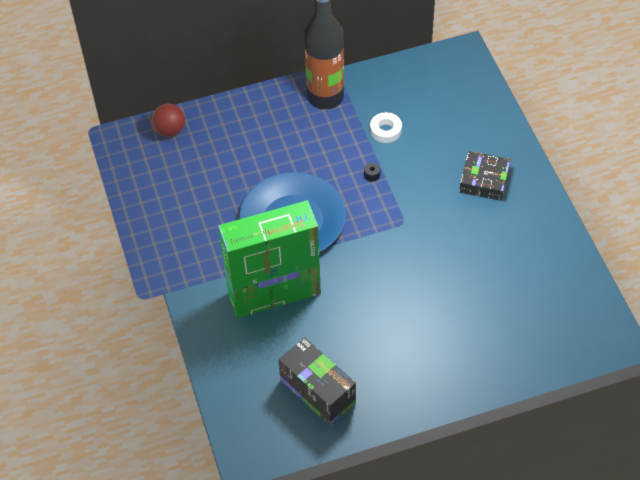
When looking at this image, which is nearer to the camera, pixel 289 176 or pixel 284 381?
pixel 284 381

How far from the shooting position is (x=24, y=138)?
366.5 centimetres

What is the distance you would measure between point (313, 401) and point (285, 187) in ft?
1.588

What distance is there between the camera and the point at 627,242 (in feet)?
11.243

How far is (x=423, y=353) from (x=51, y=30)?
6.476 feet

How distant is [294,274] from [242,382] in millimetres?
213

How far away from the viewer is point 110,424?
10.389ft

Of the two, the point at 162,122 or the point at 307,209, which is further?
the point at 162,122

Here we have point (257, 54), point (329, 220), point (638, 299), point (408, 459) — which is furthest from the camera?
point (638, 299)

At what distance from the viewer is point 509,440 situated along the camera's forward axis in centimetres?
219.2

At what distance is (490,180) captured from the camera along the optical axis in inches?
100.55

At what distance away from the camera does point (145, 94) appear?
3.035 meters

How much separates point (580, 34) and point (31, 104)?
1.583 meters

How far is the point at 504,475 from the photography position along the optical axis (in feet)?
7.582

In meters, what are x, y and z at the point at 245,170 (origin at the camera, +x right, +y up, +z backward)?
(-0.147, 0.137, -2.622)

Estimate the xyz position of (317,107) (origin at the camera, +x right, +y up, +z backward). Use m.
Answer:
(-0.005, 0.270, -2.706)

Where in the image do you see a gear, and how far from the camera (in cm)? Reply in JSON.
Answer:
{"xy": [372, 172], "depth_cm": 258.4}

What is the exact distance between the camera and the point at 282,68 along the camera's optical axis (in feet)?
10.221
